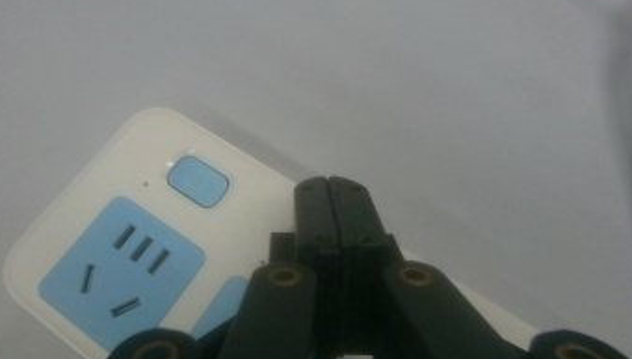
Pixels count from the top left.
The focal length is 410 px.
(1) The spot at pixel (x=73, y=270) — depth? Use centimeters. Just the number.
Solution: 10.6
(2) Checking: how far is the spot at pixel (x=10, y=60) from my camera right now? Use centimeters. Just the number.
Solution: 16.6
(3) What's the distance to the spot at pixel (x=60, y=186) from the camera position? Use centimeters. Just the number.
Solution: 14.5
